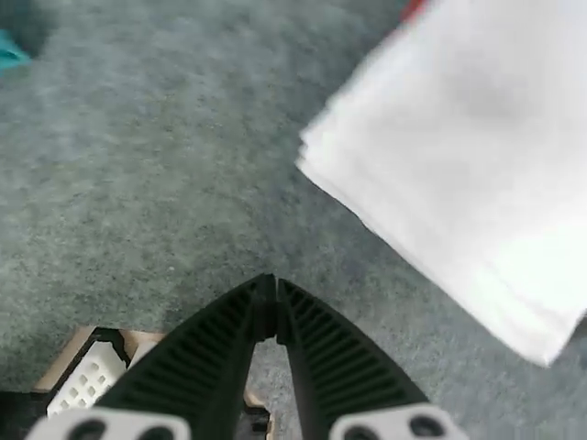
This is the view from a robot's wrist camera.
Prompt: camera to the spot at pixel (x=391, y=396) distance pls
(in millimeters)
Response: 84

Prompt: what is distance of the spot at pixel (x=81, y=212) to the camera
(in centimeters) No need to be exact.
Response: 23

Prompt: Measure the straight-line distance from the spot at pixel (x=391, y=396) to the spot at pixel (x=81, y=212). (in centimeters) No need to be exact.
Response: 20

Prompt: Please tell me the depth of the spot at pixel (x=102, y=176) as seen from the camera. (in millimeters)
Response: 222

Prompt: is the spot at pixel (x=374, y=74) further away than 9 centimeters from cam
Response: Yes

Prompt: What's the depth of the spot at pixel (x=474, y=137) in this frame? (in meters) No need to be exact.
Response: 0.17

